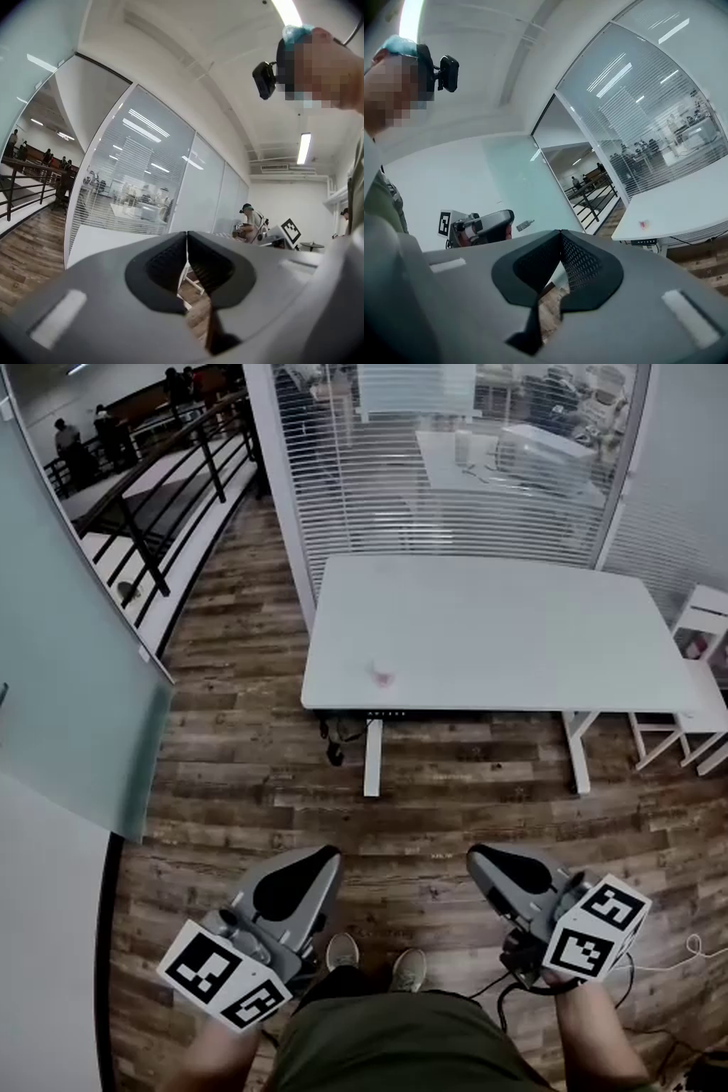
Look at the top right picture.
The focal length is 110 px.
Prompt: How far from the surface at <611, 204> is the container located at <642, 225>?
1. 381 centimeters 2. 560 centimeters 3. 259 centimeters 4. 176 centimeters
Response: 3

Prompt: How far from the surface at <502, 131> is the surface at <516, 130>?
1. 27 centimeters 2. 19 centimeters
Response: 1

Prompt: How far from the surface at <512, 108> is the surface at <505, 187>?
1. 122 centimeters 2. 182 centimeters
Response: 2

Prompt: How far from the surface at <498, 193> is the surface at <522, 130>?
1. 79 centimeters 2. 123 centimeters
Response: 2

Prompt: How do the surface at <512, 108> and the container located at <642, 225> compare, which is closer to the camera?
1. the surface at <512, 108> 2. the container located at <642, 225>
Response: 2

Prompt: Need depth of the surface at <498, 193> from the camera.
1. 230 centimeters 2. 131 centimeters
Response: 2

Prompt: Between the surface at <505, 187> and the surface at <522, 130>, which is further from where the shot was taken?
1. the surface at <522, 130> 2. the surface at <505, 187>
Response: 1

